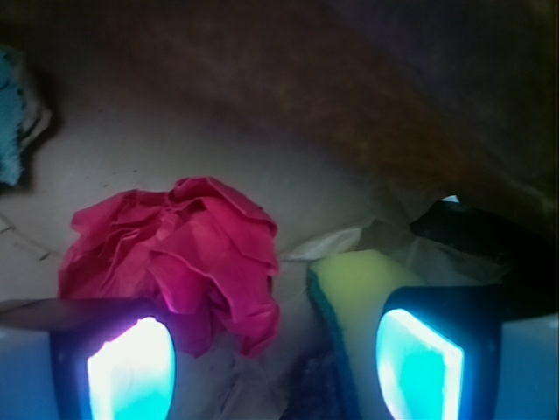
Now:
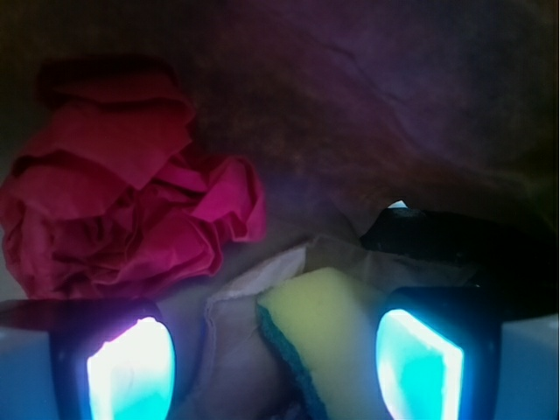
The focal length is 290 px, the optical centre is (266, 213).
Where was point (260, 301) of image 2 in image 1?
[311, 267]
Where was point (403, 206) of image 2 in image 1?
[456, 200]
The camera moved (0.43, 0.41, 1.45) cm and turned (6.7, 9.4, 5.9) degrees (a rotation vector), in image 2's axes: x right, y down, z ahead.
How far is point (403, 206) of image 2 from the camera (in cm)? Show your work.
In image 1: (456, 200)
Lens distortion: too large to triangulate
Estimated depth ~ 10.0 cm
